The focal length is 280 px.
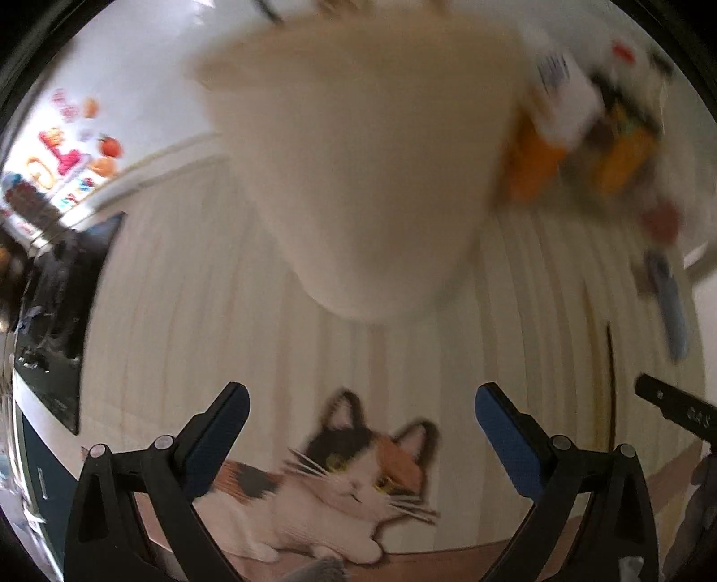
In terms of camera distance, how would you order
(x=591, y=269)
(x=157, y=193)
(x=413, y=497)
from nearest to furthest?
1. (x=413, y=497)
2. (x=591, y=269)
3. (x=157, y=193)

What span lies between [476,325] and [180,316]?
283 mm

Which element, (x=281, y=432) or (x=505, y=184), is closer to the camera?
(x=281, y=432)

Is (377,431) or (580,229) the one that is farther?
(580,229)

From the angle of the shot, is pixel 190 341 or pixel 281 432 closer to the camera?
pixel 281 432

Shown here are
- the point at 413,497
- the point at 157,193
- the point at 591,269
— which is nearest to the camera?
the point at 413,497

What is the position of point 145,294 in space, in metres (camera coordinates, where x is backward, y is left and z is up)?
(-0.255, 0.260, 0.011)

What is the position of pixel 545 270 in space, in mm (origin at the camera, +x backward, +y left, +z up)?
(-220, -179, 33)

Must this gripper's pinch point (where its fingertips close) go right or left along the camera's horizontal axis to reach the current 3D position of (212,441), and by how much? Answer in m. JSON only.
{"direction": "left", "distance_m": 0.046}

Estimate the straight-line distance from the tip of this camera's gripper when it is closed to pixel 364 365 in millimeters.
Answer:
78

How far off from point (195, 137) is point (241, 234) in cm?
21.1

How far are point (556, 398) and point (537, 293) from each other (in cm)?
9.7

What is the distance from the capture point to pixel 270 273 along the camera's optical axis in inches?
9.61

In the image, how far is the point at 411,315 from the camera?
217mm

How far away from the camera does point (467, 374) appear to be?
19.7 centimetres

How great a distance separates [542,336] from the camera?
0.655 feet

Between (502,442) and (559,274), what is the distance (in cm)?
21.9

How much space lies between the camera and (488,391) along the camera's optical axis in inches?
3.51

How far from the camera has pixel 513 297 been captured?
0.21 m

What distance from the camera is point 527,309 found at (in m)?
0.21

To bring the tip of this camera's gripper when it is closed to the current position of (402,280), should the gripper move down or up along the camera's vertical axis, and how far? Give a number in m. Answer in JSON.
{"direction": "up", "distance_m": 0.050}

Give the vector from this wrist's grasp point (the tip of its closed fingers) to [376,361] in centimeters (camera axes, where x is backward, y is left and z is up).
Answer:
(-7.8, -1.2, -0.9)

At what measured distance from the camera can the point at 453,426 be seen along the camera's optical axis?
0.18 meters

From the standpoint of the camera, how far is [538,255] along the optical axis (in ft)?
0.74

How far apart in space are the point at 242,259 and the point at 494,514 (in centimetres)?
32.9

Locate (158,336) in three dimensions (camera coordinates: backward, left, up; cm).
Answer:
(-23.4, 21.7, -3.5)
